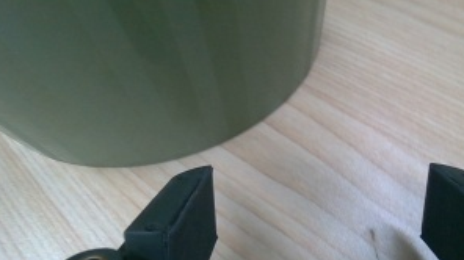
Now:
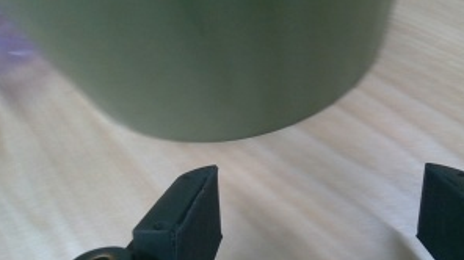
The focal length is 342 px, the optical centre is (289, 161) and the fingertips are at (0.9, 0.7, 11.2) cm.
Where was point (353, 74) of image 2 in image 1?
[288, 88]
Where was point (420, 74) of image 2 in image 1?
[352, 86]
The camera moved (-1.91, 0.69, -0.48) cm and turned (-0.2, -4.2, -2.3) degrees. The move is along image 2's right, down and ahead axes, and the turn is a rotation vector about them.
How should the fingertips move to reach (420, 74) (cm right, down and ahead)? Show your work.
In image 1: (352, 86)
Lens distortion: small
Corrected for the turn = (352, 86) rotated by (0.2, 4.2, 2.3) degrees = (381, 87)
Parallax in x = 381 - 420 = -39 px
Pixels from centre = 381 - 289 = 92 px
Depth = (focal length * move right - pixels from centre * move ahead) / parallax = (342 * (-1.91) - 92 * (-0.48)) / (-39) = (-653.22 - (-44.16)) / (-39) = -609.06 / (-39) = 15.6 cm
Right of the camera = (x - centre x) * depth / focal length = (420 - 289) * 15.6 / 342 = 6.0 cm
Down from the camera = (y - centre y) * depth / focal length = (74 - 161) * 15.6 / 342 = -4.0 cm
From the fingertips = (right, down, depth) - fingertips = (6.0, -4.0, 15.6) - (0.9, 0.7, 11.2) = (5.1, -4.7, 4.4) cm
Between the fingers? no
